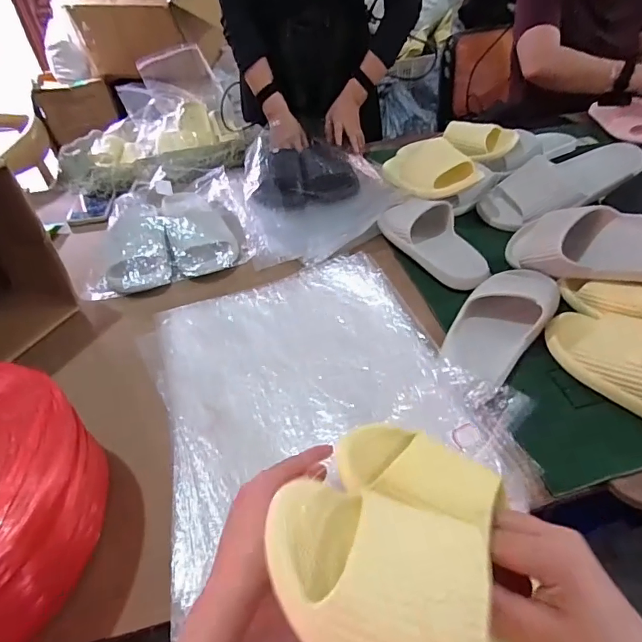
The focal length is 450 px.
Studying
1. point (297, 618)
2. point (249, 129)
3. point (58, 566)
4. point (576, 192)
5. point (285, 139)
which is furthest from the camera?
point (249, 129)

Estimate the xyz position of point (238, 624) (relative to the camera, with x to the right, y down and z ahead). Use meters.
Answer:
(-0.059, 0.217, 0.324)

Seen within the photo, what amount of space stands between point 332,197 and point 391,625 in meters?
0.831

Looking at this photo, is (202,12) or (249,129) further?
(202,12)

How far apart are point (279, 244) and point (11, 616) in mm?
626

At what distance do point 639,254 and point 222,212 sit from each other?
2.375 ft

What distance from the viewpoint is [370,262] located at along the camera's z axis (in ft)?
2.247

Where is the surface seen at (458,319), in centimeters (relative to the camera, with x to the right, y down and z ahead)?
(19.5, -0.2, 64.3)

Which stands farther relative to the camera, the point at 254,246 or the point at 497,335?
the point at 254,246

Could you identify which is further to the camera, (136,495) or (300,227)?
(300,227)

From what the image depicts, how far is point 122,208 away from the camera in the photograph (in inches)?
34.70

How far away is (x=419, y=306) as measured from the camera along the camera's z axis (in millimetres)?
708

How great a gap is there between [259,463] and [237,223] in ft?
1.823

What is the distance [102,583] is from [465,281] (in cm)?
60.0

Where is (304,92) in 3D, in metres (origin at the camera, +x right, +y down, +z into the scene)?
(-0.041, -0.583, 1.155)

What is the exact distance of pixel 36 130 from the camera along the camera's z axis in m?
1.273

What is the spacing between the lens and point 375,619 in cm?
23.2

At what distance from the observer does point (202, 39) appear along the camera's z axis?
243.2cm

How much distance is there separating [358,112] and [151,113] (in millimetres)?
657

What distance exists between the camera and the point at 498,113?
1623 millimetres

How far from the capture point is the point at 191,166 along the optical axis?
3.427 feet

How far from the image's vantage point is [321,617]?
233 millimetres

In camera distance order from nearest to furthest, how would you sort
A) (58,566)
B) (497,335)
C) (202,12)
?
(58,566)
(497,335)
(202,12)
